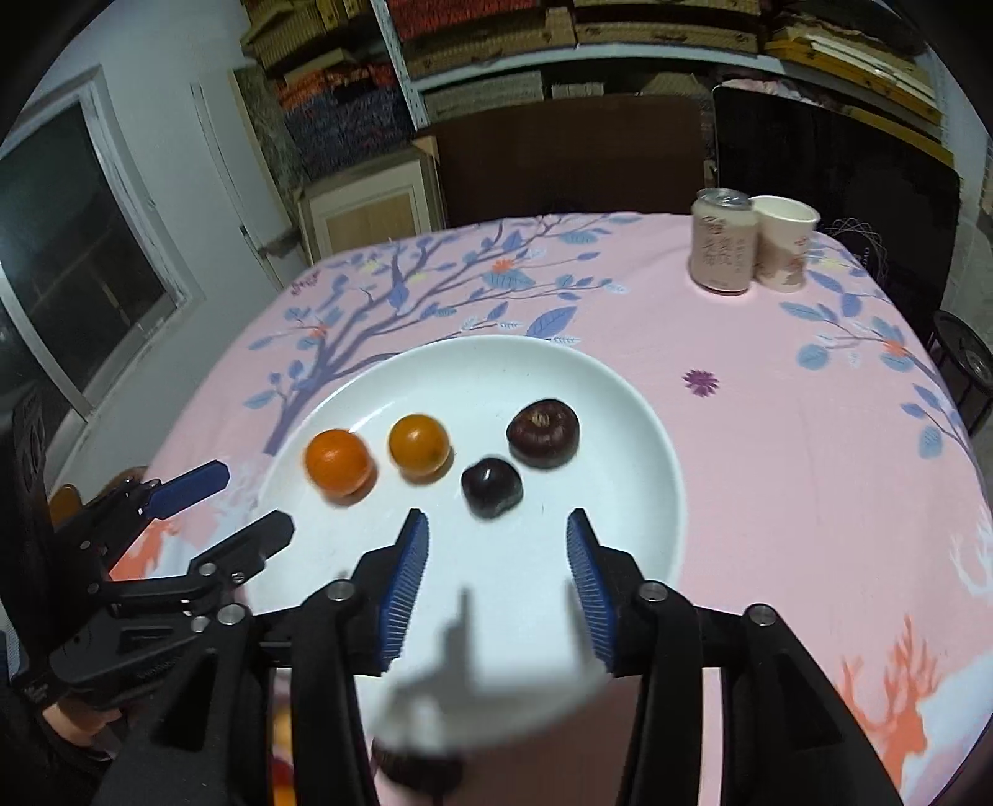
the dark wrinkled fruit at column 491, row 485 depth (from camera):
19.8 centimetres.
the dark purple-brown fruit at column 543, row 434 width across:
4.2 centimetres.
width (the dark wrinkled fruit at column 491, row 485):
3.1 centimetres.
